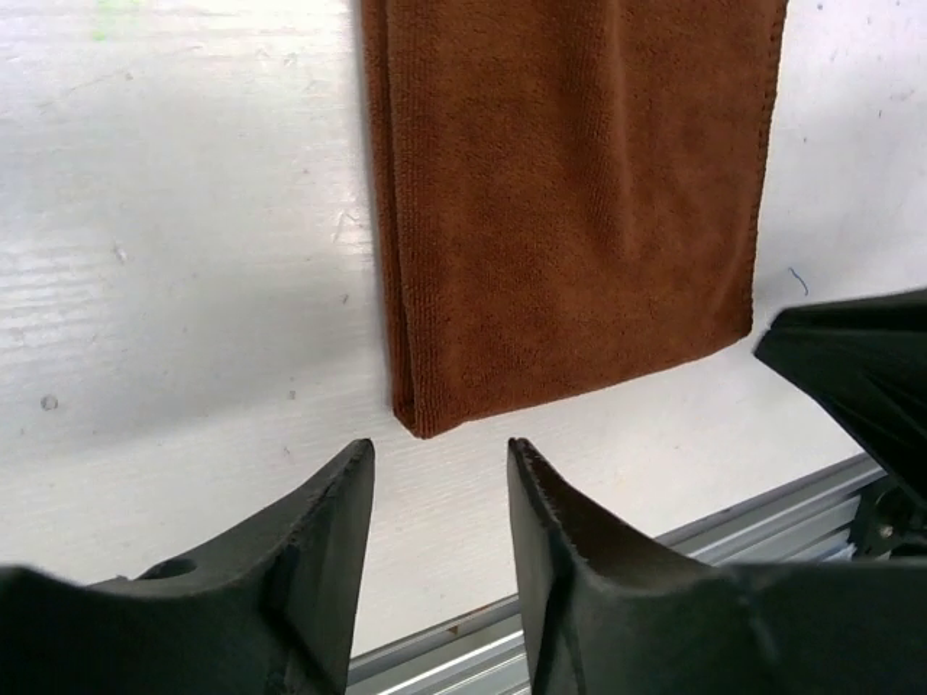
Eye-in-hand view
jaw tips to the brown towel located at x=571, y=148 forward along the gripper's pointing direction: 0.085 meters
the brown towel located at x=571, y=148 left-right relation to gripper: right
